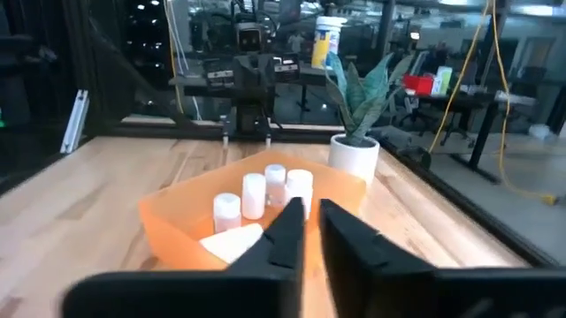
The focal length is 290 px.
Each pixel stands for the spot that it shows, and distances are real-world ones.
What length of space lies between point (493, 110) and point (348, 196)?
3.083 m

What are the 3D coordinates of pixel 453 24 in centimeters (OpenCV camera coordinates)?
(188.8, -154.9, 324.9)

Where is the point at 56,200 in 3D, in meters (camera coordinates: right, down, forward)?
(-0.348, 0.063, 0.425)

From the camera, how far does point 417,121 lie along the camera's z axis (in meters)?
3.345

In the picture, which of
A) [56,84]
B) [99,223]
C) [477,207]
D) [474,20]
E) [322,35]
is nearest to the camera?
[99,223]

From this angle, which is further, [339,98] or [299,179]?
[339,98]

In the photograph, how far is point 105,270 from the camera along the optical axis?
30.9cm

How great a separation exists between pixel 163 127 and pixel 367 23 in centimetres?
318.5

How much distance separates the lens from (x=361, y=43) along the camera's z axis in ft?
10.958

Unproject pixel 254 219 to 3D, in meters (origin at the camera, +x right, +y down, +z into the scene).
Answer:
(-0.049, 0.088, 0.417)

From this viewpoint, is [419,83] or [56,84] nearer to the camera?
[56,84]

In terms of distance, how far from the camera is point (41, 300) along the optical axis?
0.267 meters

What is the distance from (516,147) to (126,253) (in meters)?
4.654

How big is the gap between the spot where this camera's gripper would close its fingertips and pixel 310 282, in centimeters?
23.5

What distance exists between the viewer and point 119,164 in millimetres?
559

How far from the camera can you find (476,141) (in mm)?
3239

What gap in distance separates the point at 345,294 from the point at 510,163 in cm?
400.0

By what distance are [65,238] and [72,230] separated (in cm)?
1.7

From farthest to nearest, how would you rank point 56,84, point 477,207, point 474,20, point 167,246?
point 474,20 → point 56,84 → point 477,207 → point 167,246

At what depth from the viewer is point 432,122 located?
3.316 metres

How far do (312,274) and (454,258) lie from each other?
0.193 m

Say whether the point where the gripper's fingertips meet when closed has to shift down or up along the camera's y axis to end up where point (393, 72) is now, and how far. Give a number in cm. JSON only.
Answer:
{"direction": "up", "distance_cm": 15.9}

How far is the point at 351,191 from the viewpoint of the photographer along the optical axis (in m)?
0.429

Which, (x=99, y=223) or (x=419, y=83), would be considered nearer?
(x=99, y=223)

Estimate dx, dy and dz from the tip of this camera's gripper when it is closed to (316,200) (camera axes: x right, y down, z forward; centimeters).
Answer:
(3.5, 4.8, 35.8)

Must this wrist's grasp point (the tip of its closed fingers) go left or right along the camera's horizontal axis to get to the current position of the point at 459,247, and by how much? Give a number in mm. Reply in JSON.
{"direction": "right", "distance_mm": 225}

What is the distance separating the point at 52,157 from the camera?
565 millimetres
